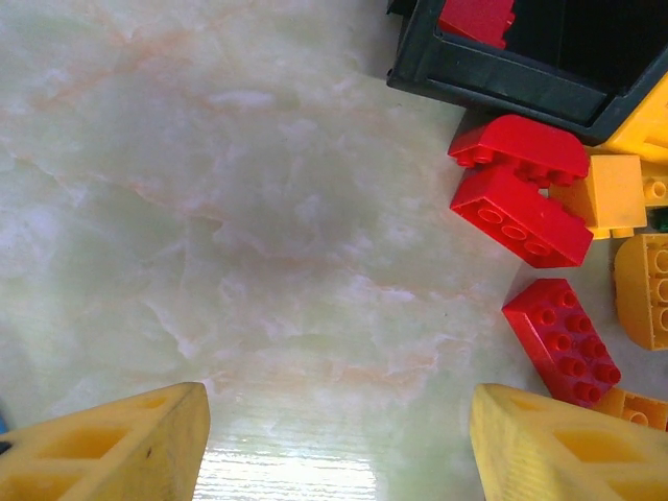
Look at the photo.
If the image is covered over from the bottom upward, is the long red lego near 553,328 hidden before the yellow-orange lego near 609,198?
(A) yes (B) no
A
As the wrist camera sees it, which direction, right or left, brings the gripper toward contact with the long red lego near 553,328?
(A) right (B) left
A
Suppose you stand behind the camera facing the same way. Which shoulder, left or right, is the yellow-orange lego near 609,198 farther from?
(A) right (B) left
B
